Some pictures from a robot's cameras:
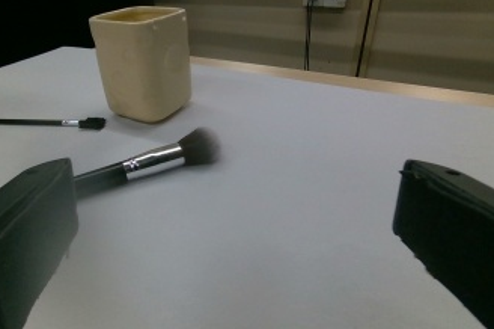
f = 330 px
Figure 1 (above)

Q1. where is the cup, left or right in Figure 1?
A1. left

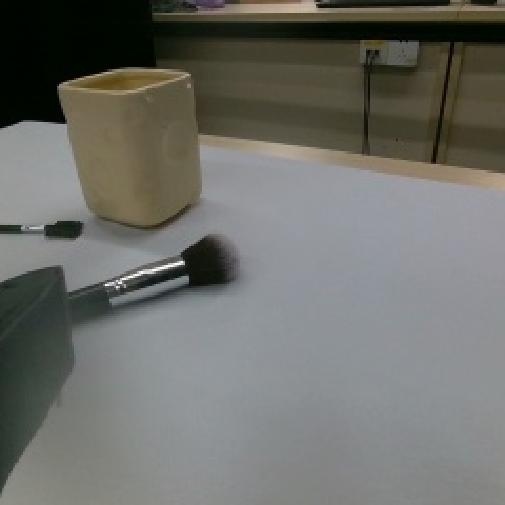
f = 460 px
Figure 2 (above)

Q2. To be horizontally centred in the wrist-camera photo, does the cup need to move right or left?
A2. right

